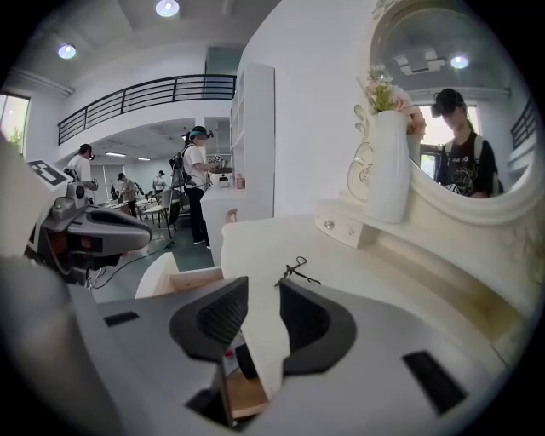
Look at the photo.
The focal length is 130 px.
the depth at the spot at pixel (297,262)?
0.255m

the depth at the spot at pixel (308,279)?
0.208m

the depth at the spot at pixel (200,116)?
2.348m

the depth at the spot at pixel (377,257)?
0.244m

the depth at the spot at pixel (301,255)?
0.278m

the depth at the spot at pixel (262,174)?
1.010m

